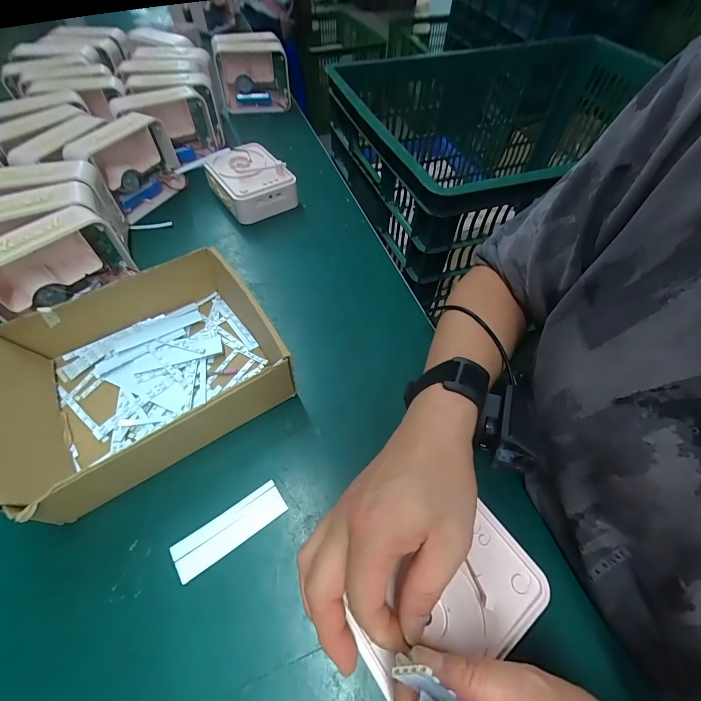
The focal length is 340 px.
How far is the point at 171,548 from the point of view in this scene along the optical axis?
0.27 metres

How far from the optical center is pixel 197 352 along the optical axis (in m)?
0.36

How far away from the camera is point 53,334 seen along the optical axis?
1.100 ft

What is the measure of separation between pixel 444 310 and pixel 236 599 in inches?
11.55

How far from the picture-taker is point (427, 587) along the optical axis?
0.19 metres

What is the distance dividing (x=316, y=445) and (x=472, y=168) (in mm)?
904

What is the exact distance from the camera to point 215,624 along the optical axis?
0.24 meters

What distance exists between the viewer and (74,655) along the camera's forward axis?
234 mm

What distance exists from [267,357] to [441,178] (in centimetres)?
80.5

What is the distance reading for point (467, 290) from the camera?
330mm

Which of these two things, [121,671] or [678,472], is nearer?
[678,472]

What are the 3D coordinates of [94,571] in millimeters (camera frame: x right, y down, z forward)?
(-193, 167, 259)

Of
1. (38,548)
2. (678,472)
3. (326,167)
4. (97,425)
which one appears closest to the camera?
(678,472)

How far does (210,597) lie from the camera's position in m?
0.25

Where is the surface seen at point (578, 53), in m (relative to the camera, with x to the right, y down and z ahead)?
(0.520, -0.677, 0.777)

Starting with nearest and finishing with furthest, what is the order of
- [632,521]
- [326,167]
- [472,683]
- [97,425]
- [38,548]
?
[472,683] < [632,521] < [38,548] < [97,425] < [326,167]

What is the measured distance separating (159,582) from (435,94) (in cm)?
92.2

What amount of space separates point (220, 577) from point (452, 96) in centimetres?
91.7

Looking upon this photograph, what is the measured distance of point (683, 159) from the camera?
0.587 ft

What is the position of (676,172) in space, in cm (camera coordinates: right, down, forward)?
(17.3, -9.4, 18.1)

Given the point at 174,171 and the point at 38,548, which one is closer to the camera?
the point at 38,548

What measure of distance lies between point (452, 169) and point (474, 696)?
3.308 feet
